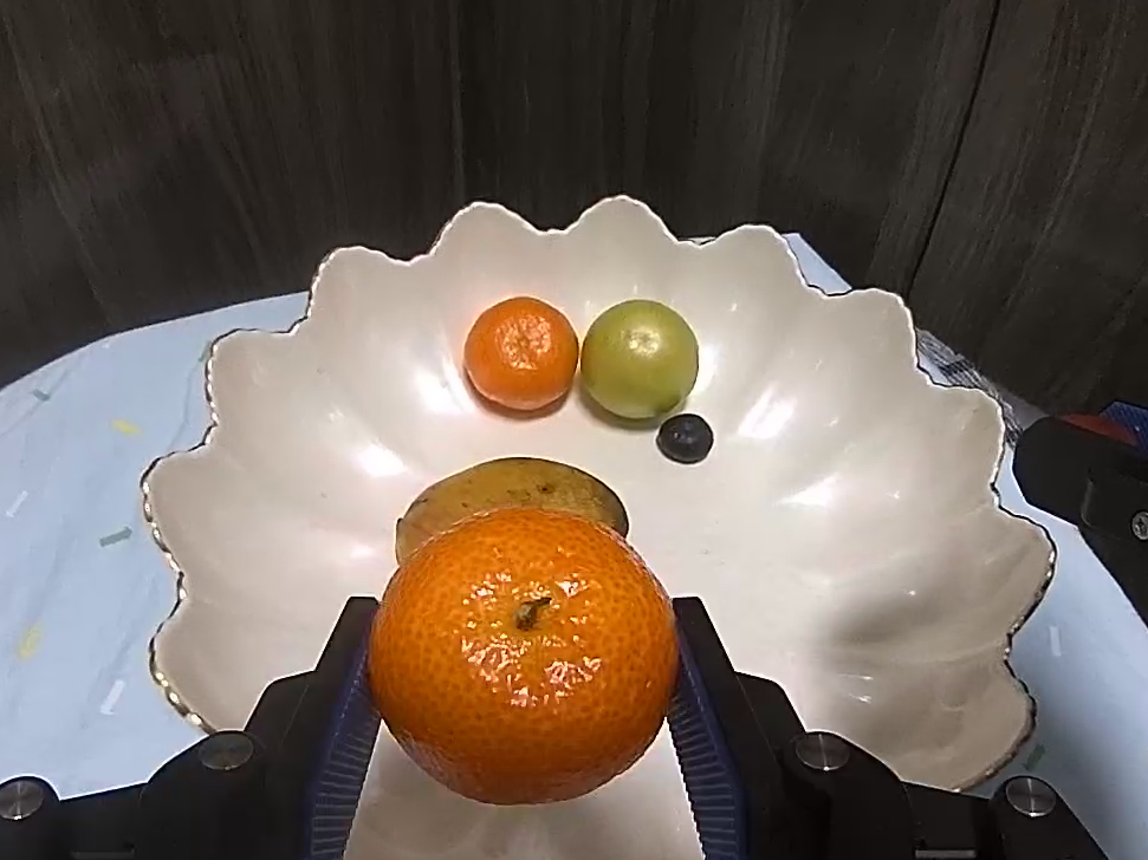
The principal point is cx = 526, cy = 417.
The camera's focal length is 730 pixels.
1. Report the vector from the camera to the blueberry as three numbers in cm, with axes x right, y down, z forward.
(6.6, 0.3, 28.5)
